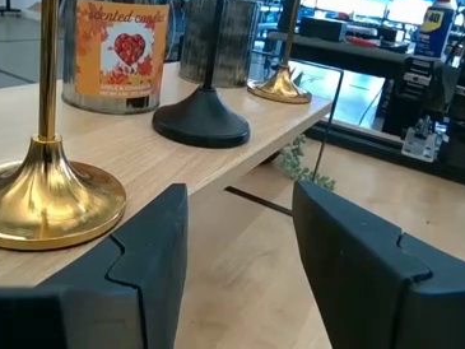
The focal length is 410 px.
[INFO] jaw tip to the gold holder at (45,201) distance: 8cm.
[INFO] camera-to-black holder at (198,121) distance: 27cm.
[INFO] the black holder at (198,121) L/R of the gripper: Left.
